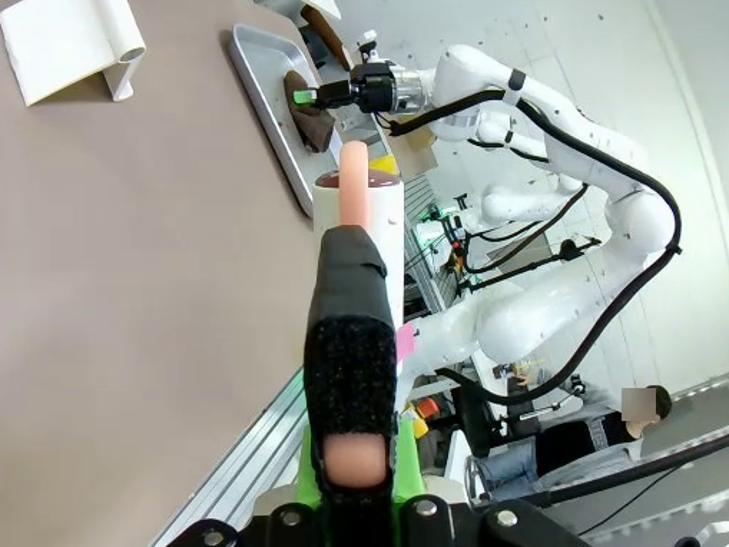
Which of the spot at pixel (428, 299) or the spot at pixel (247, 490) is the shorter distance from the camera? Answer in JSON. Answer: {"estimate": "spot at pixel (247, 490)"}
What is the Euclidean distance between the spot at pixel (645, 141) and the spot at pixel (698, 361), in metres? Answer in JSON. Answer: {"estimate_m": 1.95}
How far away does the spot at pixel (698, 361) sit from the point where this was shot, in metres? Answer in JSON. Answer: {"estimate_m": 3.83}
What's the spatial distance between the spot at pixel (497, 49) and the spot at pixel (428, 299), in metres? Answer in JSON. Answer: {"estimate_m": 2.43}
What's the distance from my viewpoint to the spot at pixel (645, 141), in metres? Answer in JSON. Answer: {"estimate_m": 3.49}
